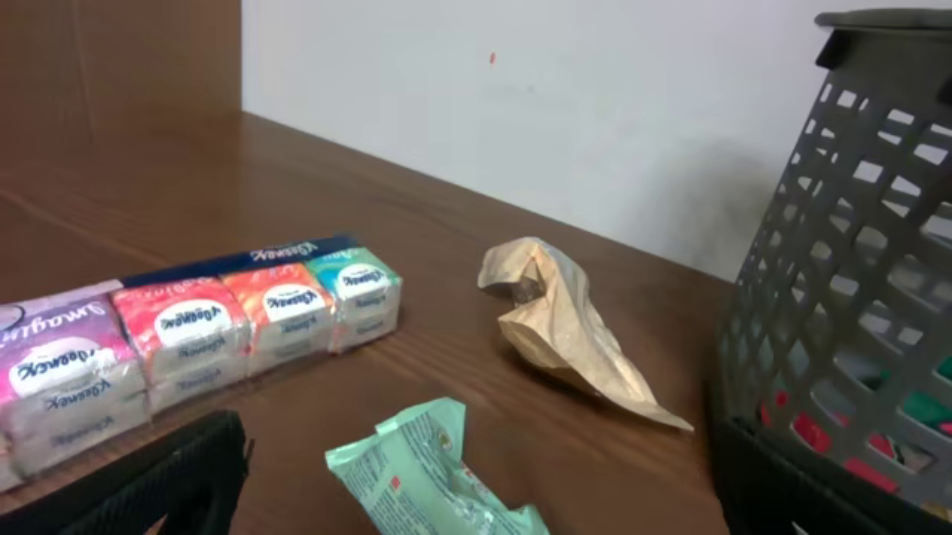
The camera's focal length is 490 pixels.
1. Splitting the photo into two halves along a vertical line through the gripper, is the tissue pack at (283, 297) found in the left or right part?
left
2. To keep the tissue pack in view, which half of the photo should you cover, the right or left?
right
